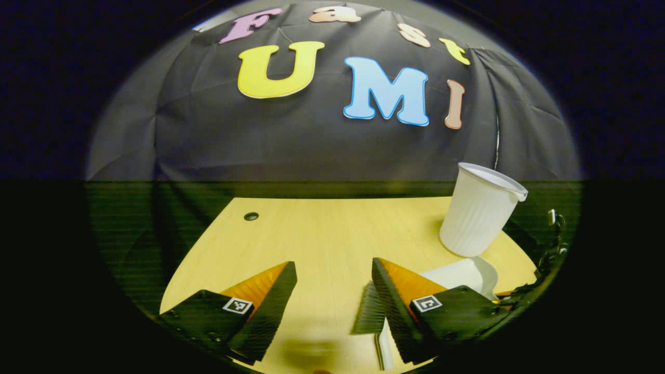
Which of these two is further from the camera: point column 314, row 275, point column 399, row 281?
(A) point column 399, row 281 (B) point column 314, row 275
B
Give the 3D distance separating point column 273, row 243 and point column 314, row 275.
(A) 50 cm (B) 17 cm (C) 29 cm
B
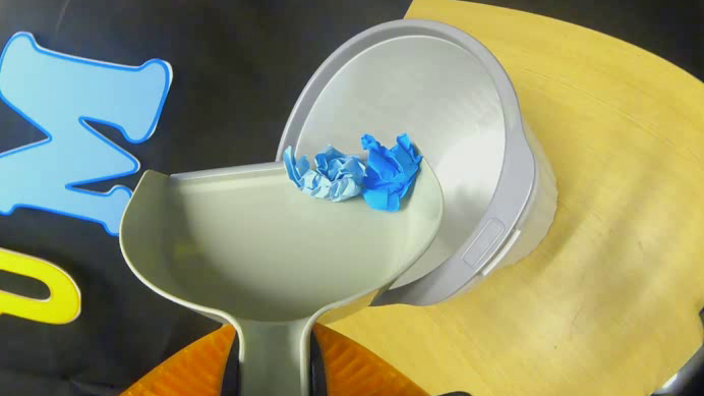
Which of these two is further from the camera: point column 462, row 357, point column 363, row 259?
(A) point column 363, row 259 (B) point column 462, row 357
B
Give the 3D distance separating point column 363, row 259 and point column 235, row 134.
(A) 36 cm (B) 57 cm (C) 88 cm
A
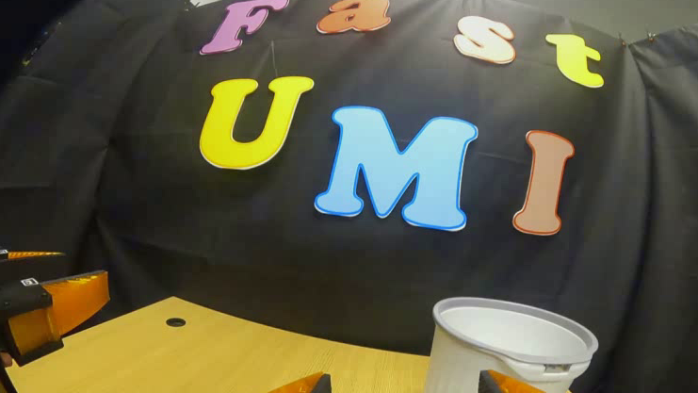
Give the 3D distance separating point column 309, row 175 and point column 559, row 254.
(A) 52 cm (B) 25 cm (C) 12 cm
A
